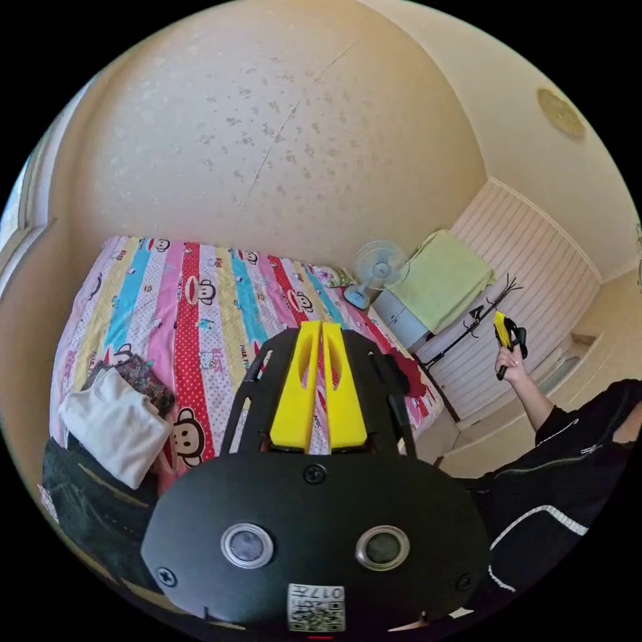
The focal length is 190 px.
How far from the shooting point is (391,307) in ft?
9.652

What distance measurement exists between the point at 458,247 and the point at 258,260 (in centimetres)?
273.7

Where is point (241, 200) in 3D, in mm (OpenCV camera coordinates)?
(-634, -957, 1162)

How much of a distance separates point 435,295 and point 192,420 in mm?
2931

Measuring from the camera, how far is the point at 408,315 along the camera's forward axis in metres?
2.730

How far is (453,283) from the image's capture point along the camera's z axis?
2283 mm

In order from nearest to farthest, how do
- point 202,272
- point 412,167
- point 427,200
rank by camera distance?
point 202,272 < point 412,167 < point 427,200

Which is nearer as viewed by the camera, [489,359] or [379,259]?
[379,259]

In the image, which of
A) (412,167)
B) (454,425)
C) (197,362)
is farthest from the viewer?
(454,425)

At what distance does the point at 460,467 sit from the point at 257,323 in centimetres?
242.1

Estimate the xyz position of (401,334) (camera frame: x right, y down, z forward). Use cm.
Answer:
(120.9, 10.7, 281.4)

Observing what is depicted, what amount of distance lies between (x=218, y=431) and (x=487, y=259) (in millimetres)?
3645

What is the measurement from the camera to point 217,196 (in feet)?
3.437

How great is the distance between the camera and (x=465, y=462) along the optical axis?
136.7 centimetres

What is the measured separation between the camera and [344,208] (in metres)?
1.620

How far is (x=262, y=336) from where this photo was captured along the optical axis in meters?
1.024

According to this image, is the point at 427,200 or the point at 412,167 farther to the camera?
the point at 427,200

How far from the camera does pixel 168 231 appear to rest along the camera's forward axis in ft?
3.351

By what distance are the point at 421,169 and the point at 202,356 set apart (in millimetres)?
2579

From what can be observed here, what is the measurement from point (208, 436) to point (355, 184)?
206.1 centimetres

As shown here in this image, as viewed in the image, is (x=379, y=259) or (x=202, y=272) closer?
(x=202, y=272)

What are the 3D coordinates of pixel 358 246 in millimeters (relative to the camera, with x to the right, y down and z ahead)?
(407, -958, 2102)

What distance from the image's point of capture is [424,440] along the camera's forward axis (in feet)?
6.914
